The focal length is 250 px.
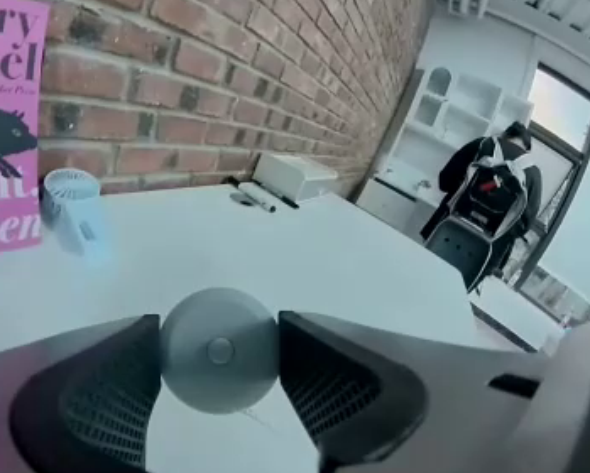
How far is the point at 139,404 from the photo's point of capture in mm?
67

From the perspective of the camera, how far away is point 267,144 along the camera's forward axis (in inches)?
25.63

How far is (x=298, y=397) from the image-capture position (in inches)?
3.61

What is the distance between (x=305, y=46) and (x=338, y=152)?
80.8 cm

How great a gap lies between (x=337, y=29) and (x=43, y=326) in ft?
2.946

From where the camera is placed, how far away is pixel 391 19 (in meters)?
0.986

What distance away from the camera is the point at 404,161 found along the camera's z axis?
2.407m

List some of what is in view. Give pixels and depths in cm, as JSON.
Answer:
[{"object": "round white tape measure case", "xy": [217, 350], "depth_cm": 8.9}]

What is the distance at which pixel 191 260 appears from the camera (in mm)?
290

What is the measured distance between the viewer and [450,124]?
7.012 ft

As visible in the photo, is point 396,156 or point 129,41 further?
point 396,156

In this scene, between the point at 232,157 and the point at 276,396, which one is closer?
the point at 276,396

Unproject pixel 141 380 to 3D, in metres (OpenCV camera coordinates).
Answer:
(-0.047, 0.051, 0.071)

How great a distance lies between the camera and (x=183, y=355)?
8.5 cm

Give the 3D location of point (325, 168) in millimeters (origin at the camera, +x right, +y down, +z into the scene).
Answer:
(102, -214, 810)

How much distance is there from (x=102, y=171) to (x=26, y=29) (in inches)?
8.62

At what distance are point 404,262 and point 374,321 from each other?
1.002ft

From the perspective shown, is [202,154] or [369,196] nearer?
[202,154]
